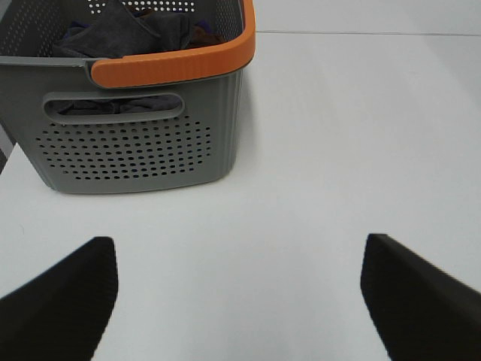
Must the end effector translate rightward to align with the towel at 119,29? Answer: No
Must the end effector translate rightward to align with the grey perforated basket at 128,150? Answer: No
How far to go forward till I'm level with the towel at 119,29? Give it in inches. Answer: Looks like 16.0 in.
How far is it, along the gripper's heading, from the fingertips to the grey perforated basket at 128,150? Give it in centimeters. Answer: 26.5 cm.
